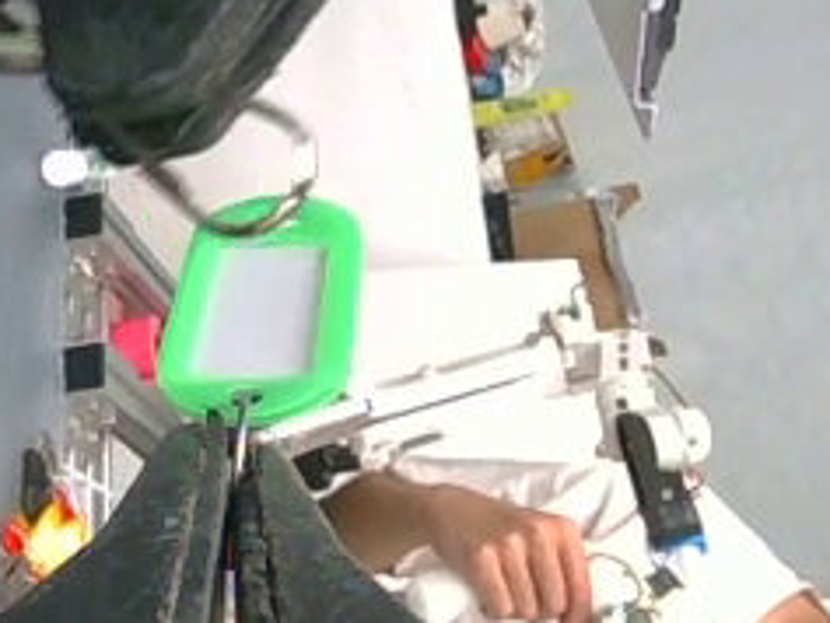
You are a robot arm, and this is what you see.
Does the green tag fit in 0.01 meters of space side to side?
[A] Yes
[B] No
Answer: B
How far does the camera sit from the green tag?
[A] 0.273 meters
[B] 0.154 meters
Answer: B
